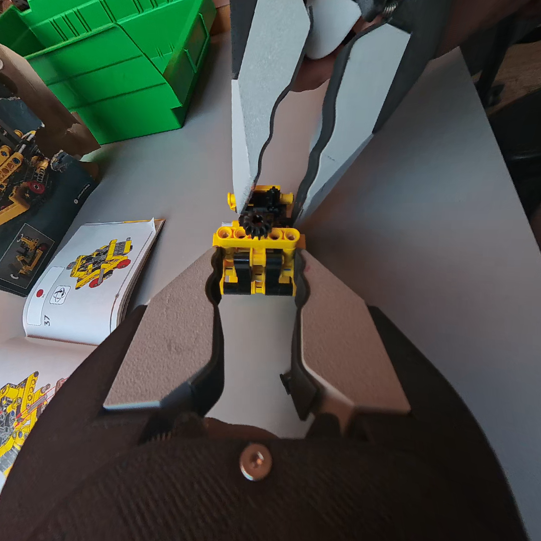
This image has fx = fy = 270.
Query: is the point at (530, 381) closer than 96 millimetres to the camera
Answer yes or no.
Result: no
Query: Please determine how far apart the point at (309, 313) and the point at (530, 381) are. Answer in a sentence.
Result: Measured in 3D, the distance from the point at (309, 313) to the point at (530, 381) is 125 millimetres.
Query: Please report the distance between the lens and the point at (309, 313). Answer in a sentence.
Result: From where the picture was taken, the point at (309, 313) is about 90 millimetres away.
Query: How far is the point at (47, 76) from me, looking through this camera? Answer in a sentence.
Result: From where the picture was taken, the point at (47, 76) is about 255 millimetres away.
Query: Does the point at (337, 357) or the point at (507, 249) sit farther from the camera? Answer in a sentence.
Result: Out of the point at (337, 357) and the point at (507, 249), the one further from the camera is the point at (507, 249).
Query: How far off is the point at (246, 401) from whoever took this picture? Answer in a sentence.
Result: The photo places the point at (246, 401) at a depth of 157 millimetres.
